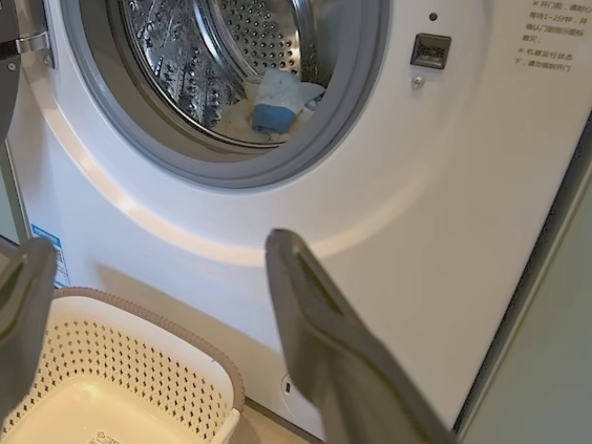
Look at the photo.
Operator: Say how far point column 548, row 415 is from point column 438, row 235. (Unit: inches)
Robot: 6.9
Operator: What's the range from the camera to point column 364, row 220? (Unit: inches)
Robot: 18.0
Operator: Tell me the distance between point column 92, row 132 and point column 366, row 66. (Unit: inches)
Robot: 13.0
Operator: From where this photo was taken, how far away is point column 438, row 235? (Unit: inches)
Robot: 16.7
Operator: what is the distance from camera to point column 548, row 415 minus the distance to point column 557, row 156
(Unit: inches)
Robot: 4.5
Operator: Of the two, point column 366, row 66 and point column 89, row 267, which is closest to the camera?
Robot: point column 366, row 66
